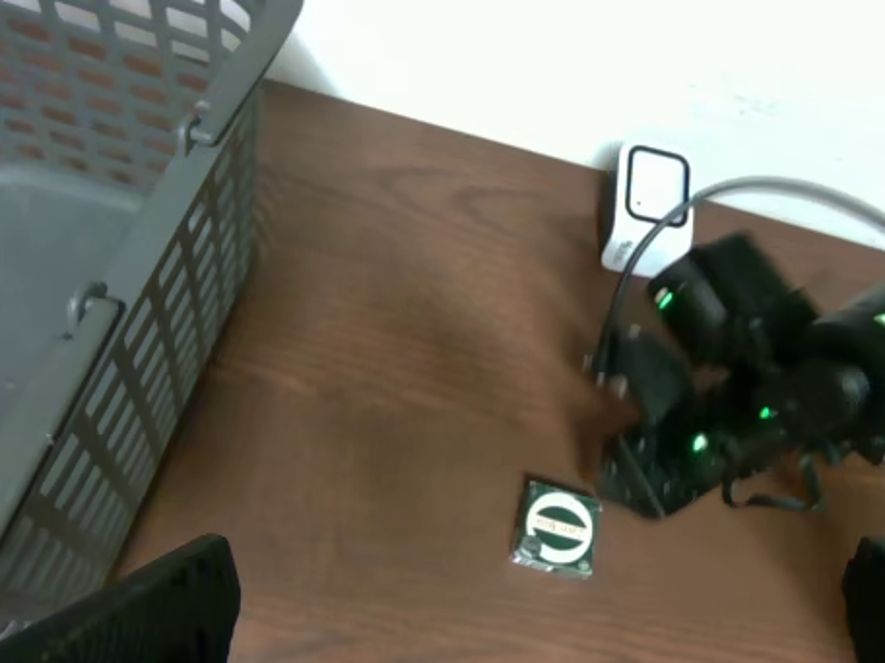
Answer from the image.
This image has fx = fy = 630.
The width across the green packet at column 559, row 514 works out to 6.5 cm.
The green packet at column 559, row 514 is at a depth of 52.4 cm.
